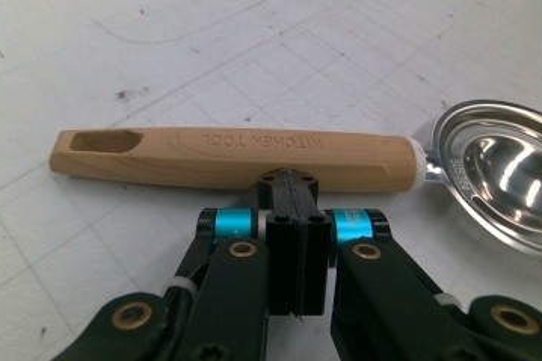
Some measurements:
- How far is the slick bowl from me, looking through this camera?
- about 13.3 cm
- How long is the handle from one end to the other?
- about 12.3 cm
